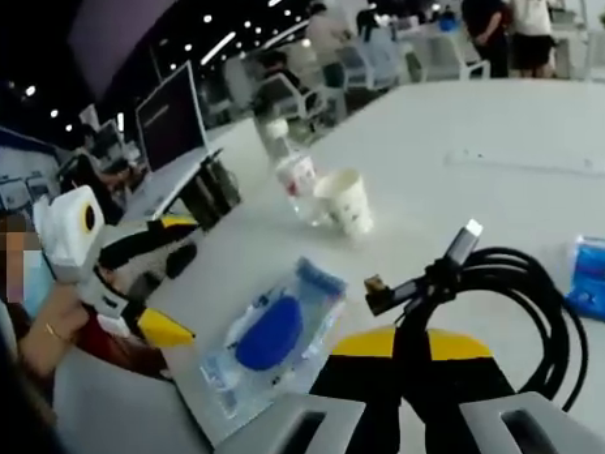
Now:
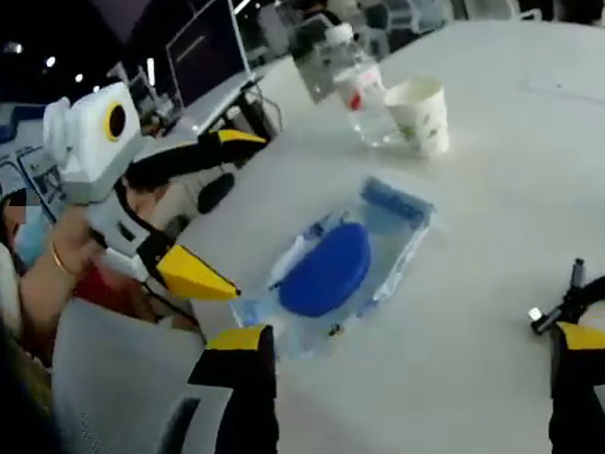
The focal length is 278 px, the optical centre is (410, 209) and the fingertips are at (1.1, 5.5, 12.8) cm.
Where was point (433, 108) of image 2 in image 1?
[352, 198]
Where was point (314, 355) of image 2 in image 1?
[262, 400]
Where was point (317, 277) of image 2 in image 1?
[262, 340]
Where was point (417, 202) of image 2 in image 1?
[337, 282]
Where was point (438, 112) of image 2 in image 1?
[358, 200]
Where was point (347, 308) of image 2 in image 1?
[284, 364]
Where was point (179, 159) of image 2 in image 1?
[136, 243]
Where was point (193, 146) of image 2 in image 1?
[145, 232]
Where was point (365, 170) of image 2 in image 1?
[303, 248]
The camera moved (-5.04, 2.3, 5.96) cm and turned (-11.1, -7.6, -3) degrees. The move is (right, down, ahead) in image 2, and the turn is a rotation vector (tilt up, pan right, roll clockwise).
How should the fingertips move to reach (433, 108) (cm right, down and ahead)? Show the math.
Match in image 1: (352, 198)
Lens distortion: too large to triangulate
Depth ≈ 28.3 cm
Right of the camera ≈ 2.4 cm
Down from the camera ≈ -10.7 cm
Offset = (right, down, depth) - fingertips = (2.4, -10.7, 28.3) - (1.1, 5.5, 12.8) = (1.3, -16.2, 15.5) cm
Is that point where the fingertips would close? no
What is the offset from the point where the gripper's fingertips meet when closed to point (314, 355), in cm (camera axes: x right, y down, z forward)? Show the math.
Match in image 1: (262, 400)
Lens distortion: too large to triangulate
Depth ≈ 19.7 cm
Right of the camera ≈ -8.0 cm
Down from the camera ≈ 12.2 cm
Offset = (right, down, depth) - fingertips = (-8.0, 12.2, 19.7) - (1.1, 5.5, 12.8) = (-9.1, 6.7, 6.9) cm
Is that point where the fingertips would close? no
